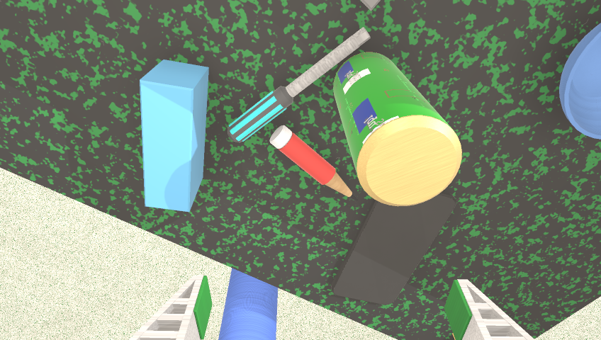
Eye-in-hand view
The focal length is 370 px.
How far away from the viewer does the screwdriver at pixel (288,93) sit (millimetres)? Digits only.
287

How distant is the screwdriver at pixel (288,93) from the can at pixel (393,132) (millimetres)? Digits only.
132

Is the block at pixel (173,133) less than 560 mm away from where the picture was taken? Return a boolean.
true

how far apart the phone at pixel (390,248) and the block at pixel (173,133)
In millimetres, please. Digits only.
244

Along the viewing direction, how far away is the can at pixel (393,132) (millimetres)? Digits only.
173

